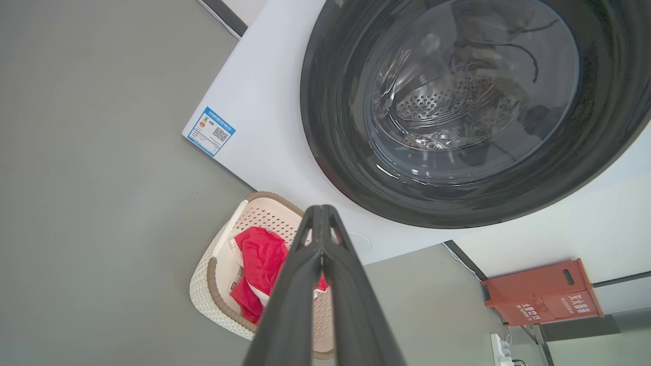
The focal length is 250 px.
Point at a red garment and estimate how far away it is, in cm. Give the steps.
Pixel: (261, 244)
Opposite edges: (237, 301), (267, 231)
Size in the image = sqrt((267 - 237)^2 + (301 - 231)^2) = 76 px
Actual size: about 16.3 cm
Depth = focal length * actual size / size in the image = 250 * 16.3 / 76 = 53.6 cm
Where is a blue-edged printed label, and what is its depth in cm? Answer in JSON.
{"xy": [211, 132], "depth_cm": 56.2}
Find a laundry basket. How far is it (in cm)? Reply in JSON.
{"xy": [265, 211], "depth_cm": 53.6}
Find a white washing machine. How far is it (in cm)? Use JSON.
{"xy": [450, 122], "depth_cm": 47.5}
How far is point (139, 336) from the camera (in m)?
0.389
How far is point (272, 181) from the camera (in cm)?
61.5
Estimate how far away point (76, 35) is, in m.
0.495
